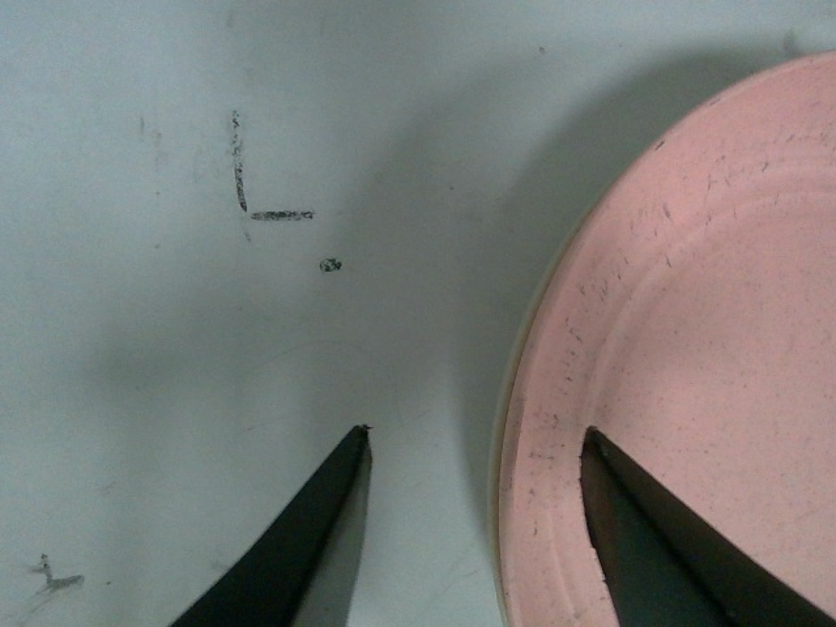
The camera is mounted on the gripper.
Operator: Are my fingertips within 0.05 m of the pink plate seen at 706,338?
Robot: No.
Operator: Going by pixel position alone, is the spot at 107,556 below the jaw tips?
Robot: Yes.
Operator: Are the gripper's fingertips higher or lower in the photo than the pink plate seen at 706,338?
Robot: Lower.
